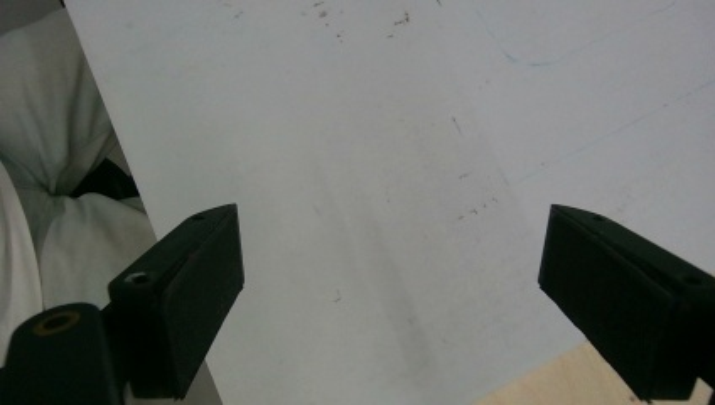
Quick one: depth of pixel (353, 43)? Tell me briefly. Its depth is about 292 millimeters.
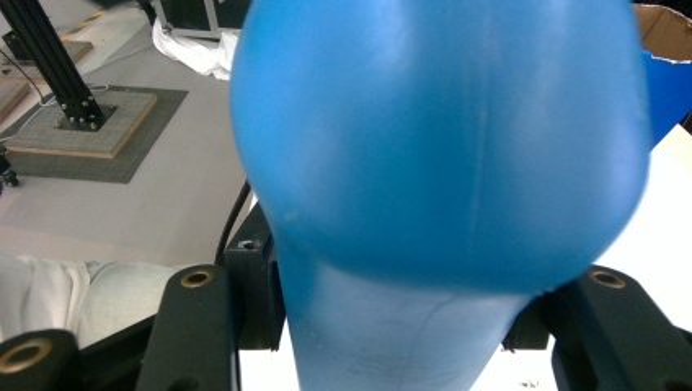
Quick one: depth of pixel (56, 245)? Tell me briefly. Its depth is about 1053 millimeters.
